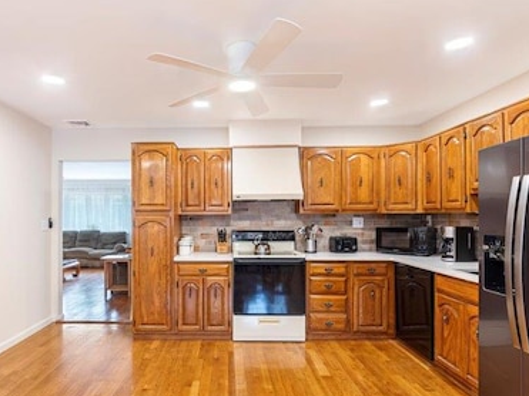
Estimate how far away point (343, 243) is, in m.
4.699
